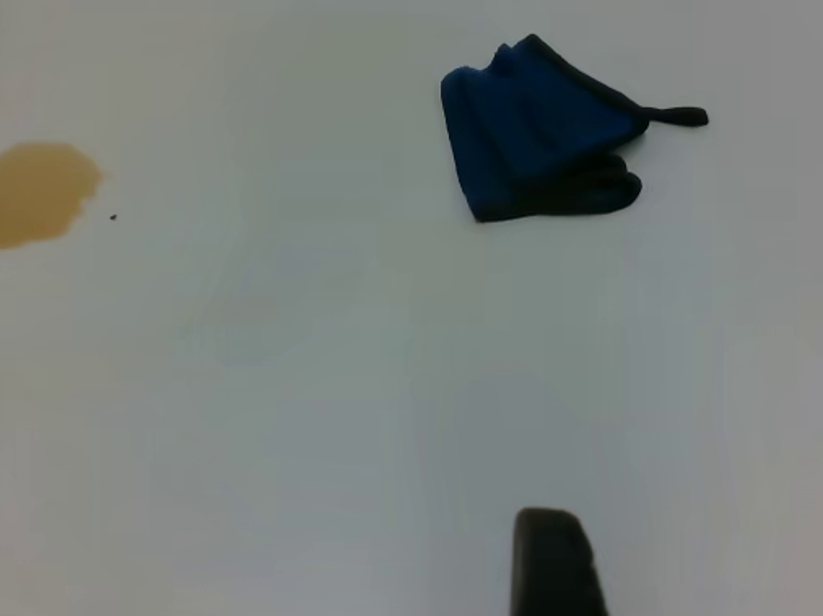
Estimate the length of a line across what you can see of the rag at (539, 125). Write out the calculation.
Real size ≈ 16.1 cm
Edges: (448, 132), (706, 114)
Size in pixels = √((706 − 448)² + (132 − 114)²) = 259 px
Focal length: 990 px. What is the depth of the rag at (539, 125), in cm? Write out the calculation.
Depth = focal length × real size ÷ size in pixels = 990 × 16.1 ÷ 259 = 61.5 cm
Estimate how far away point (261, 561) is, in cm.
47.9
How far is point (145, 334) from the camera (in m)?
0.552
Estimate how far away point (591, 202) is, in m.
0.583
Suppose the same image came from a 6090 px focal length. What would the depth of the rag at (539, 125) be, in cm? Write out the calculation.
Depth = focal length × real size ÷ size in pixels = 6090 × 16.1 ÷ 259 = 378.6 cm
